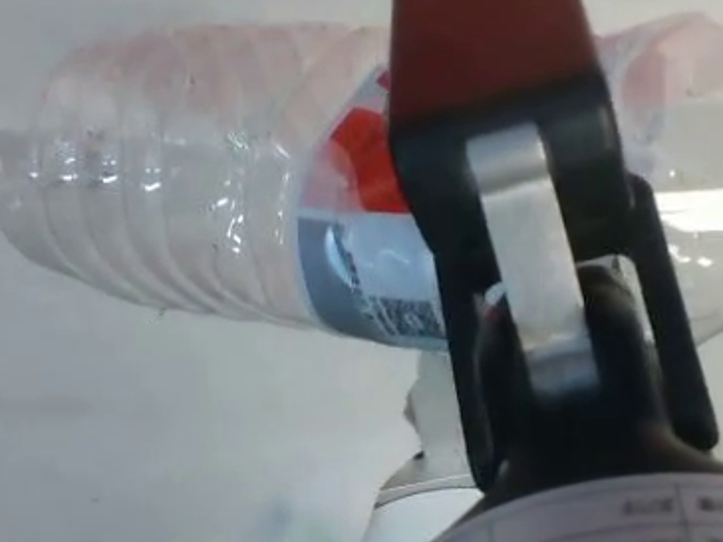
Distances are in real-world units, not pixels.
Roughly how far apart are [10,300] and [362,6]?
264 mm

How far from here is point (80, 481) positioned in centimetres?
81.3

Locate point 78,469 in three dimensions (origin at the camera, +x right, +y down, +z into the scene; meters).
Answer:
(-0.187, 0.131, 0.800)

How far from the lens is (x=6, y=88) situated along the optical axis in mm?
553

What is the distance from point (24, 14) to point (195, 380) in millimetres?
281

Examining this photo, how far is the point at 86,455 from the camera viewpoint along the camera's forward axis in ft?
2.59

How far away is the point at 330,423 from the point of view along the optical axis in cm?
79.2

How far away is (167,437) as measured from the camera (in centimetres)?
78.3

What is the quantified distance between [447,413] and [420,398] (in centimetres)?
3.1

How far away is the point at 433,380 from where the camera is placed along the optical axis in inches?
30.17

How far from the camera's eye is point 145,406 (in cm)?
75.4

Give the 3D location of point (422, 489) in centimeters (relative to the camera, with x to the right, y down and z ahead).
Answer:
(4.3, 15.4, 84.2)

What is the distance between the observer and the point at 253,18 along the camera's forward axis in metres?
0.54

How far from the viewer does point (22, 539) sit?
2.826 feet

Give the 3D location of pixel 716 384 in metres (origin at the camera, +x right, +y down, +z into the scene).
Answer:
(0.240, 0.077, 0.813)
